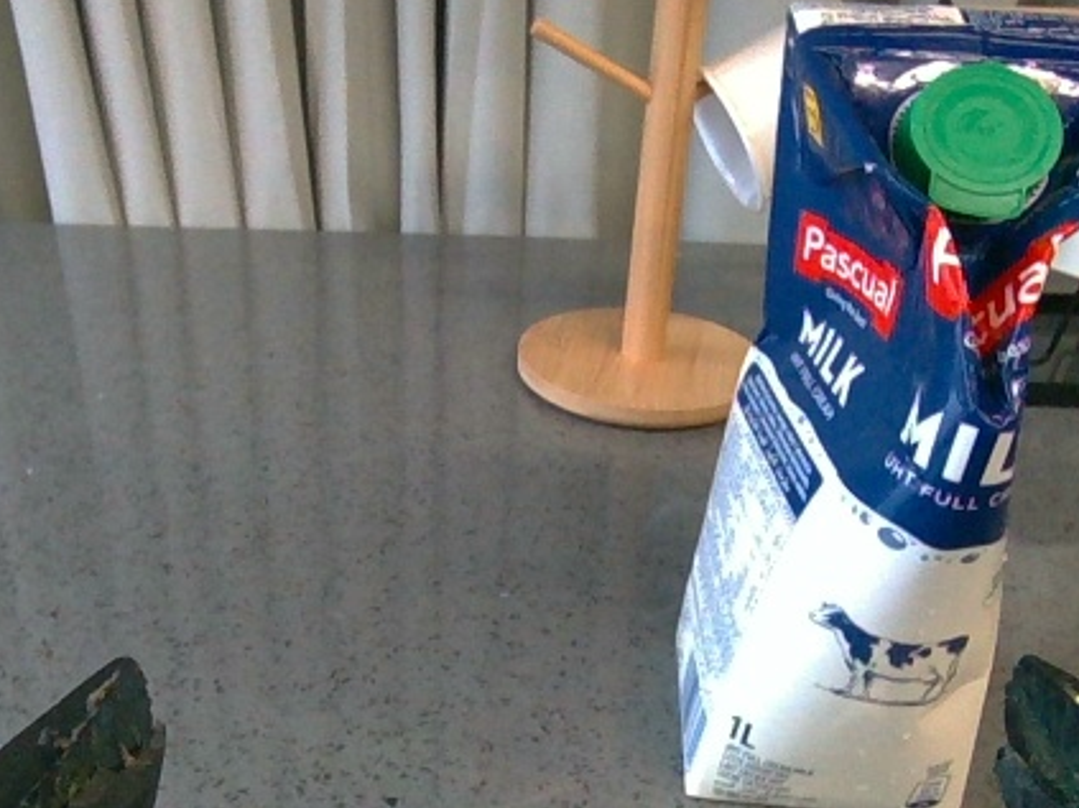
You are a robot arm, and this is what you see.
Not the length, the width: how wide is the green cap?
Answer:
2.9 centimetres.
